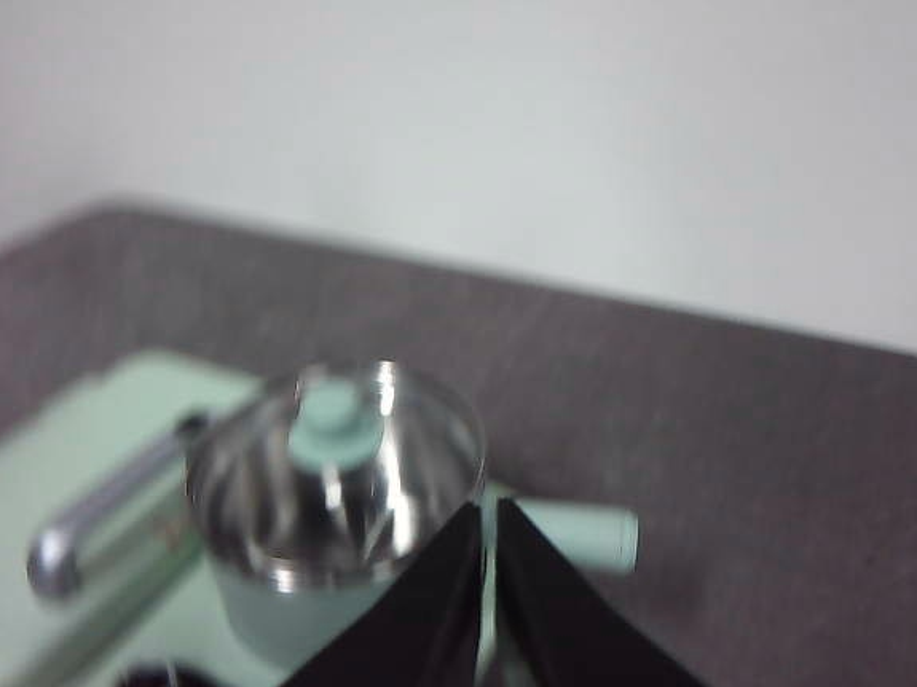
How far from the tips of my gripper is the pot handle located at column 51, row 569? [cm] Roughly is fine.
=> 34
